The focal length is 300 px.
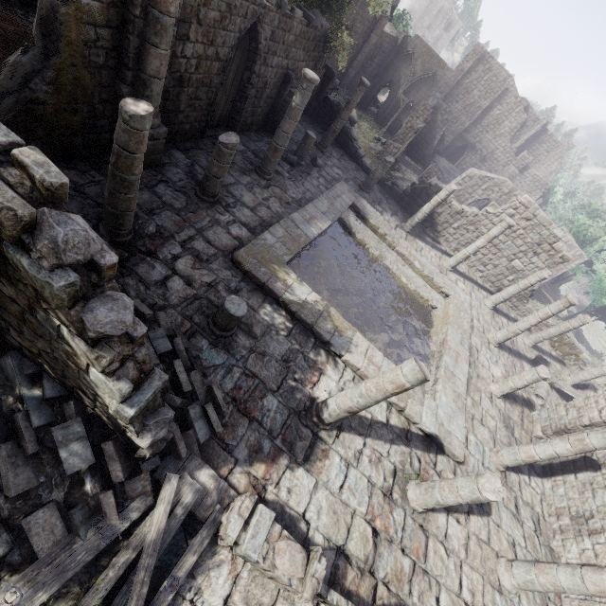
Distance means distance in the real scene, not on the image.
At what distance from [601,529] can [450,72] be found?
157 feet

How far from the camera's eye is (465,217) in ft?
61.7

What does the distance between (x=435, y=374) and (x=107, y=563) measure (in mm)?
11039

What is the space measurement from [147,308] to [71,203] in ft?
11.2

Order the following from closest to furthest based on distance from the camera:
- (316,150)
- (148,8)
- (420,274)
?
(148,8)
(420,274)
(316,150)

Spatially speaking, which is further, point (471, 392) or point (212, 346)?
point (471, 392)

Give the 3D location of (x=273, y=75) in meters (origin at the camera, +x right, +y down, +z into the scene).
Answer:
(-1.25, -9.57, 12.73)

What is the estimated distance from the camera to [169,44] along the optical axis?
712cm

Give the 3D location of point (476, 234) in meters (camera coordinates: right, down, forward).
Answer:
(10.94, -4.32, 19.08)

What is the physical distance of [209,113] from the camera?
36.2 ft

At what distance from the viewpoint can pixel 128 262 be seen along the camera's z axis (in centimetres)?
730

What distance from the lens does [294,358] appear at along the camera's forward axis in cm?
840

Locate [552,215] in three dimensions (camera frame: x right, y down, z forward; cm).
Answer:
(3556, -1248, 4319)

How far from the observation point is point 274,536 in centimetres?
529

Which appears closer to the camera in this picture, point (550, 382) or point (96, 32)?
point (96, 32)

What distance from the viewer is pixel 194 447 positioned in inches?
226

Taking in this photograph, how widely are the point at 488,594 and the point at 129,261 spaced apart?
12.3 m

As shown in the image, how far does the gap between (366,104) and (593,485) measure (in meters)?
48.6

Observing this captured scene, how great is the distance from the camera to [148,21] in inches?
257

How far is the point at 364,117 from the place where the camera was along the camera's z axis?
126 feet

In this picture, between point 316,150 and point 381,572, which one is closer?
point 381,572

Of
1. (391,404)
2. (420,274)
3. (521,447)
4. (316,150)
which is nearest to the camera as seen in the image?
(391,404)

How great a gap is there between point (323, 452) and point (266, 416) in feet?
5.57
